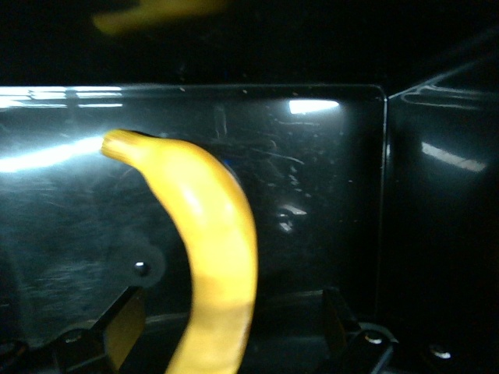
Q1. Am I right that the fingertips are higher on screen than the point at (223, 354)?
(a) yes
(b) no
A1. (a) yes

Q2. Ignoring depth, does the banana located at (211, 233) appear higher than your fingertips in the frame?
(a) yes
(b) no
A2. (a) yes

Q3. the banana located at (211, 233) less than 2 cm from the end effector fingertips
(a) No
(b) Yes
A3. (a) No

